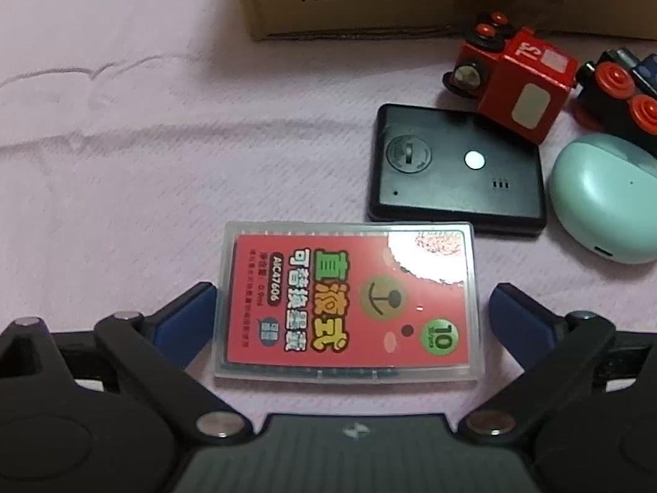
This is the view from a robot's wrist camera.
Seen from the reverse side of a transparent slide of this photo, which side of the dark blue toy car is the red toy train on: left or right?
A: right
B: left
=> A
To move the view from the red toy train over to the dark blue toy car, should the frame pan left or right?
A: right
B: left
=> A
To set a cup down as far from the teal case seen at (614, 210) as possible, which side of the image should it go on, left or right?
A: right
B: left
=> B
